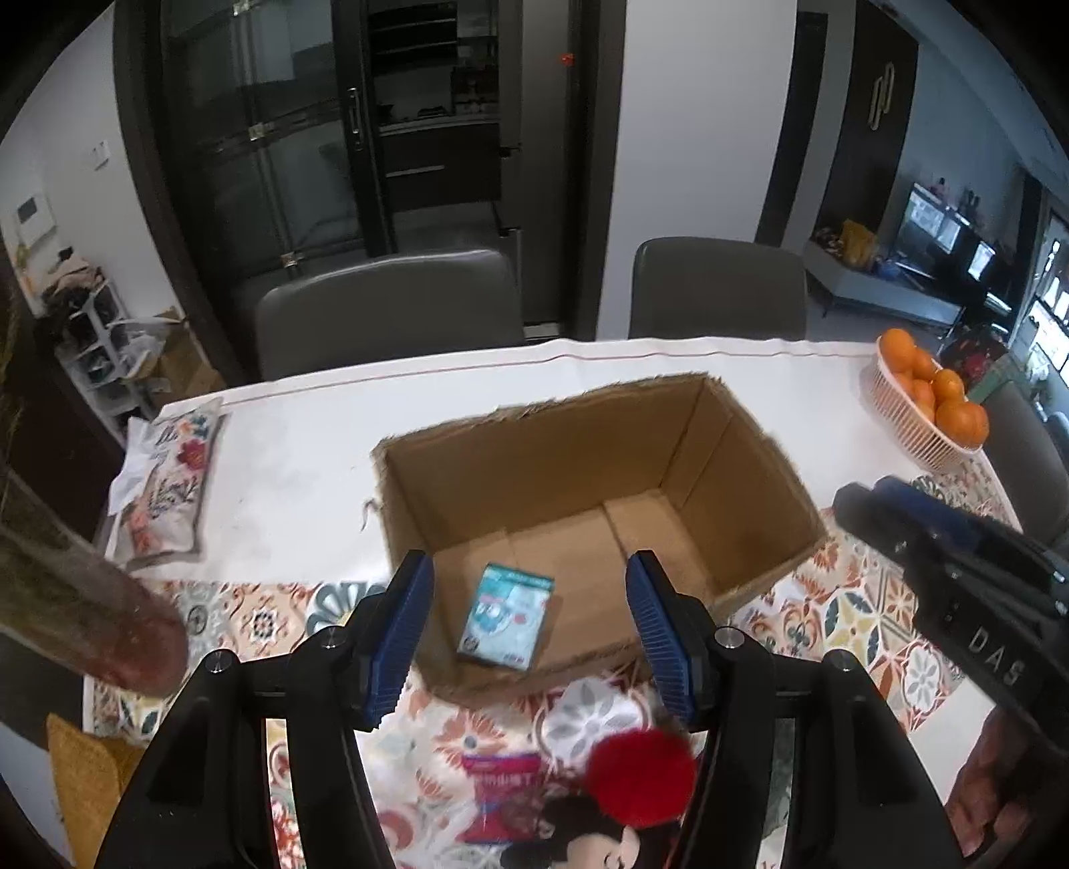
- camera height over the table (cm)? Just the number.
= 33.5
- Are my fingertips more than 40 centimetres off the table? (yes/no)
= no
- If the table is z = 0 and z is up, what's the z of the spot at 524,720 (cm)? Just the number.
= 0.0
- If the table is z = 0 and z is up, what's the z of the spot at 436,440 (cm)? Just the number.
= 14.7
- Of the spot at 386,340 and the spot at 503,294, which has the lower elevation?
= spot at 386,340
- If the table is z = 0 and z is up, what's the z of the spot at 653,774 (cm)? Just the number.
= 5.5
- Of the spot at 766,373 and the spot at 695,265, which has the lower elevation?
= spot at 766,373
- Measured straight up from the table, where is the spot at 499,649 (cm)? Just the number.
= 4.2
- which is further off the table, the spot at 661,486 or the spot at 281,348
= spot at 281,348
